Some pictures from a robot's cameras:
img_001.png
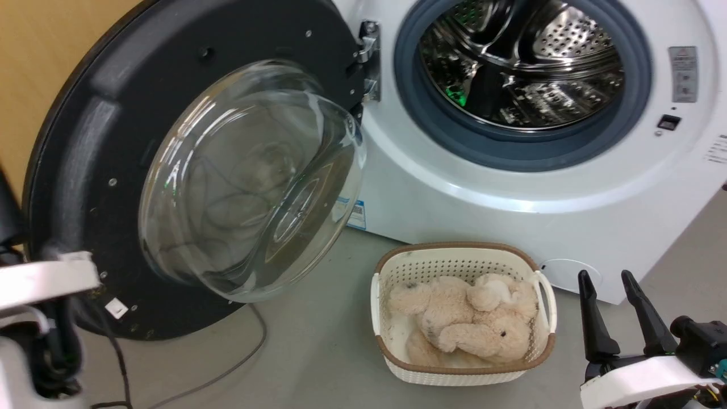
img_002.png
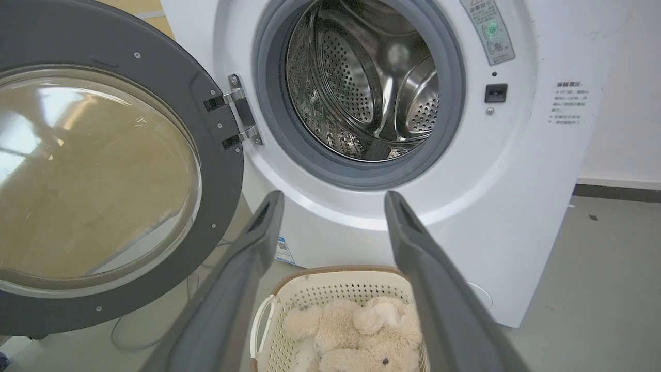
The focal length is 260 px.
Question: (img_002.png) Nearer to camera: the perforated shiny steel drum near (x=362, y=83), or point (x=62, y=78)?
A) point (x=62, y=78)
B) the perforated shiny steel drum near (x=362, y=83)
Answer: A

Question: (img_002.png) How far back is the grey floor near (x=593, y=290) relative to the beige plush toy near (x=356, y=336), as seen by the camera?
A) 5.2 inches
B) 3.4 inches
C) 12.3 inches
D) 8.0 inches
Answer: B

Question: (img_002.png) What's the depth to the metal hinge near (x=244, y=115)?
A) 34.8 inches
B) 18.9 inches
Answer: B

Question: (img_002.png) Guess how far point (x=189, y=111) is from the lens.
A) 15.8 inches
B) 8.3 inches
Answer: A

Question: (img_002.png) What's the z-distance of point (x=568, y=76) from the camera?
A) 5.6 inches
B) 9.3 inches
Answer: B

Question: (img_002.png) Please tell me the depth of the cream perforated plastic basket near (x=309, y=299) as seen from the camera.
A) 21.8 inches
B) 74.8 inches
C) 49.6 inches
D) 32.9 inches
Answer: A

